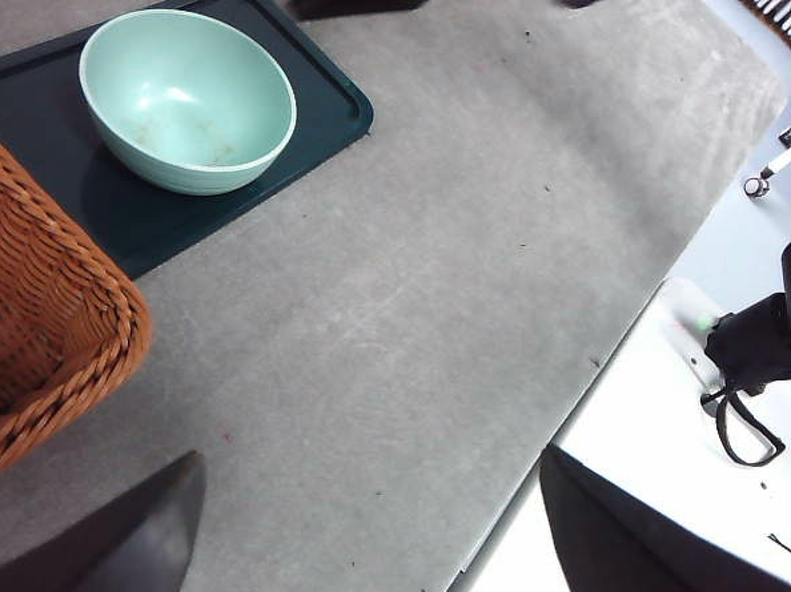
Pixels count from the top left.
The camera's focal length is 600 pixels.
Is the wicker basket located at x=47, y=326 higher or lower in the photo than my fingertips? Higher.
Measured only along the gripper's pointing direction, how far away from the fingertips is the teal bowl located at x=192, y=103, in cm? About 33.1cm.
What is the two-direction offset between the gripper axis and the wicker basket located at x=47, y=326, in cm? 16.6cm to the left; 3.9cm down.
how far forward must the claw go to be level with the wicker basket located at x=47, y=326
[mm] About 181mm.
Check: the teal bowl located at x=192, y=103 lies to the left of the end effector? Yes.
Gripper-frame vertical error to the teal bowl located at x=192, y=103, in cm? 6.5cm up.
